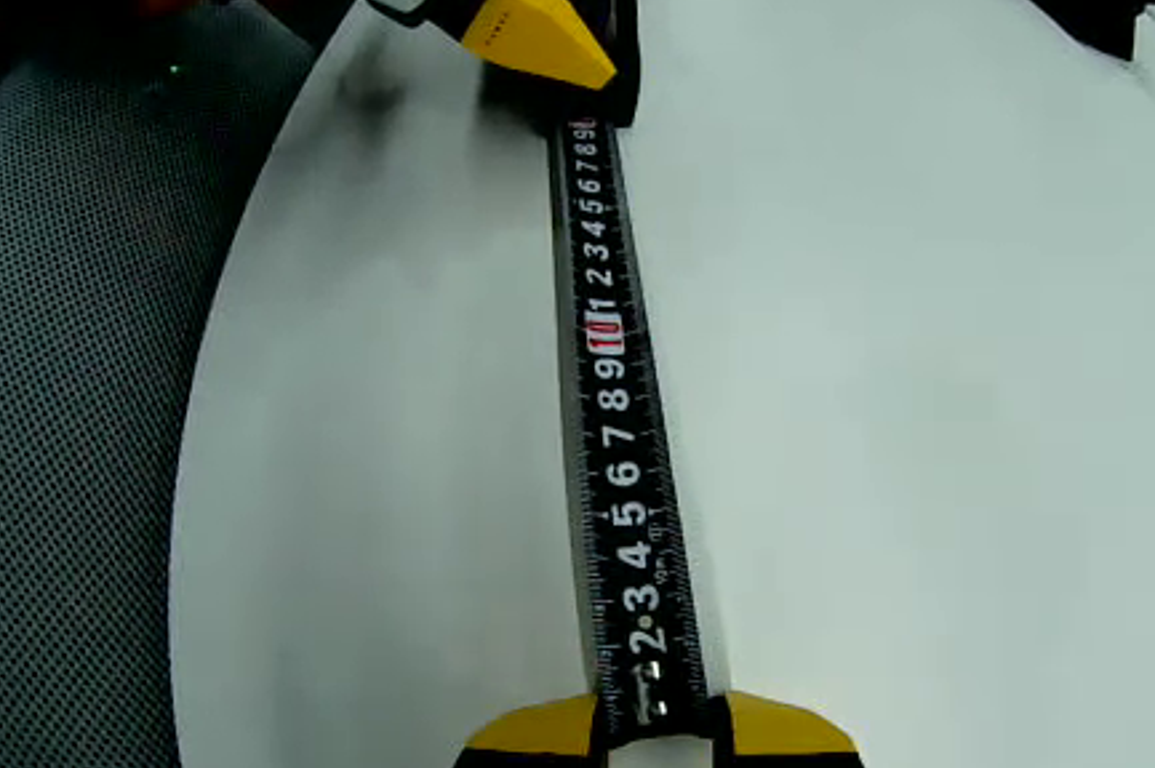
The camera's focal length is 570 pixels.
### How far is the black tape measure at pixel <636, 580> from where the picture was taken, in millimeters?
117 mm

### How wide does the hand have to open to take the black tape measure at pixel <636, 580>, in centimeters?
2.3 cm

